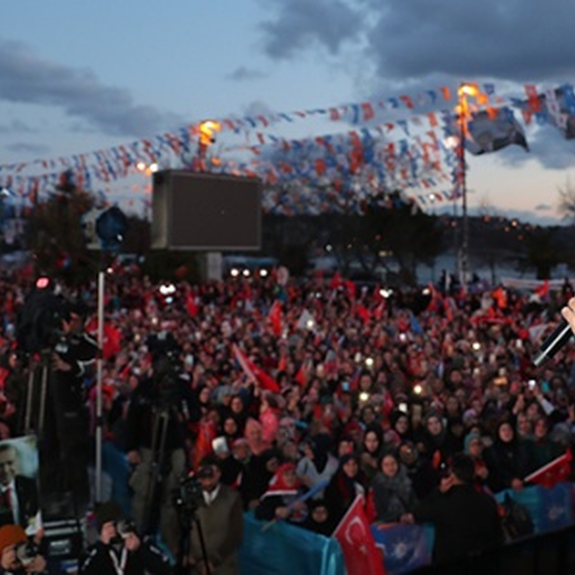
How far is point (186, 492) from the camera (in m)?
6.494
